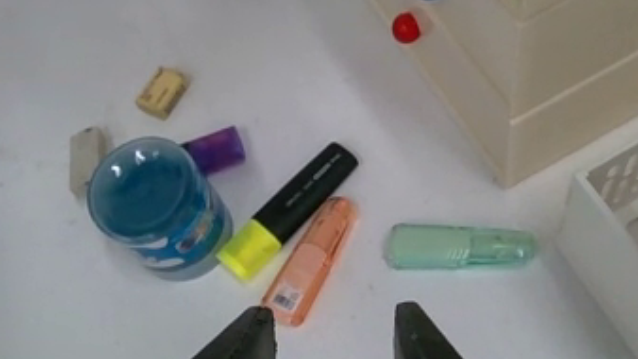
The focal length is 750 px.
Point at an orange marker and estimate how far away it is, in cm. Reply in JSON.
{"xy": [301, 280], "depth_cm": 43.8}
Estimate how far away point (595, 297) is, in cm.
41.9
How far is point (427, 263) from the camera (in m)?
0.438
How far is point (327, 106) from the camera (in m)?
0.500
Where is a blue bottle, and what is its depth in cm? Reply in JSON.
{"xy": [153, 201], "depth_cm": 40.6}
